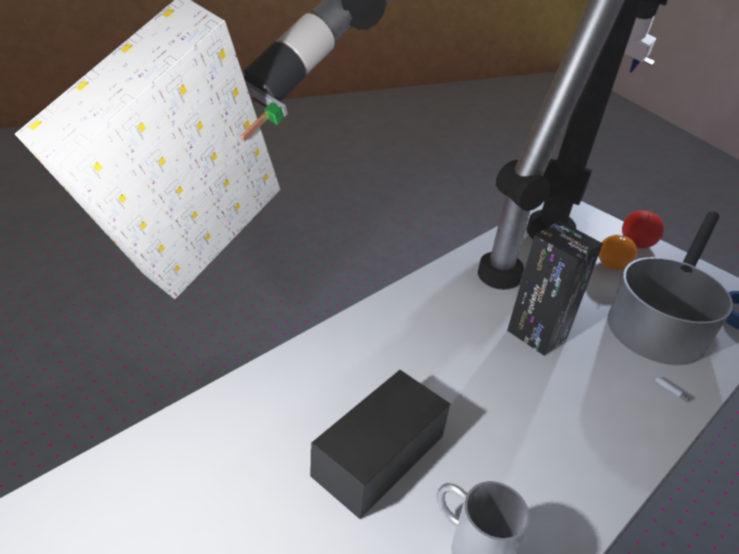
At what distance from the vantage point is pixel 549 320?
3.159 feet

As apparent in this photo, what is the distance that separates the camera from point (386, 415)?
0.790 meters

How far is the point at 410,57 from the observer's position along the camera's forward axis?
393.4 cm

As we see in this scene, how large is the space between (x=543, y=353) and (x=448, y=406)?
0.260 m

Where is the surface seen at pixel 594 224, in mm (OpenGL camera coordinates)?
(484, 112, -1331)

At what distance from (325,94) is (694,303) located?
3.110m

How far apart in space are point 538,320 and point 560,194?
12.86 inches

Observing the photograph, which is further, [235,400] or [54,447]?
[54,447]

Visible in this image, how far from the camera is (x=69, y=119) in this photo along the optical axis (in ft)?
1.812

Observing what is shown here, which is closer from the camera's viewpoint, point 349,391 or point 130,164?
point 130,164

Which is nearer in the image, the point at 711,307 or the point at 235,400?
the point at 235,400

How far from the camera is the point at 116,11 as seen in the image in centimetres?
308.2

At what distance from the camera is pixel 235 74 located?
65.1cm

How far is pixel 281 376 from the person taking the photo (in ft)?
3.030

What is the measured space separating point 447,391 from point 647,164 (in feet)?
9.715

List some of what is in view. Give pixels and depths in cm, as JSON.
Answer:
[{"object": "box", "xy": [378, 442], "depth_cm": 75.5}]

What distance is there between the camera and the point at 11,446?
67.41 inches

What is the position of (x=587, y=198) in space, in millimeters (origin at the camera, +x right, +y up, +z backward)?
(1077, 391, -3061)
